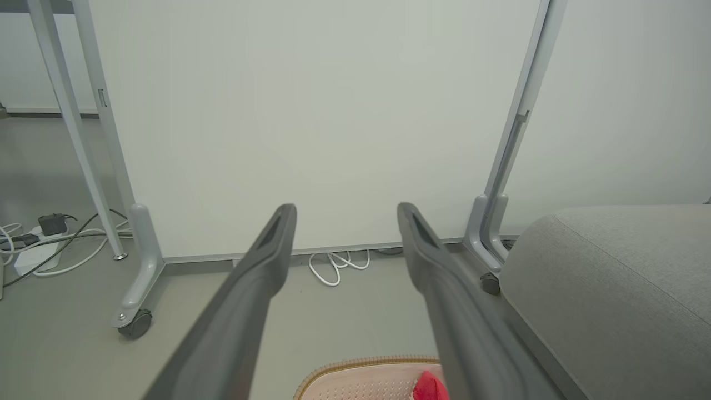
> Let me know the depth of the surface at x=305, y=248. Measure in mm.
roughly 805 mm
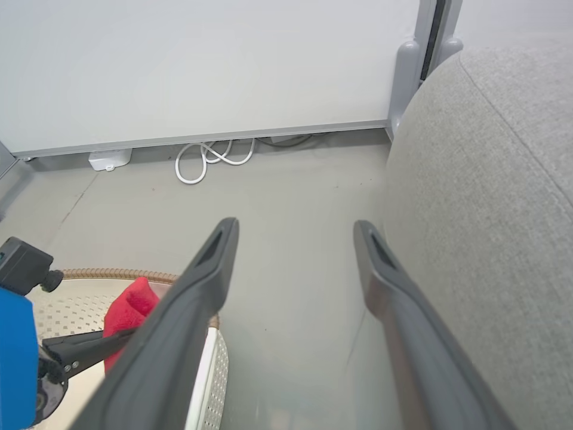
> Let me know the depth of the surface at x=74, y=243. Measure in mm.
roughly 609 mm
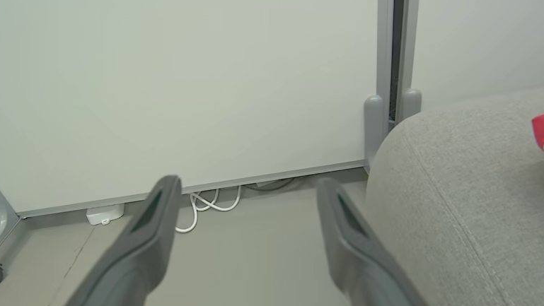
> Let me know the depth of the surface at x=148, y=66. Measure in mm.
roughly 691 mm
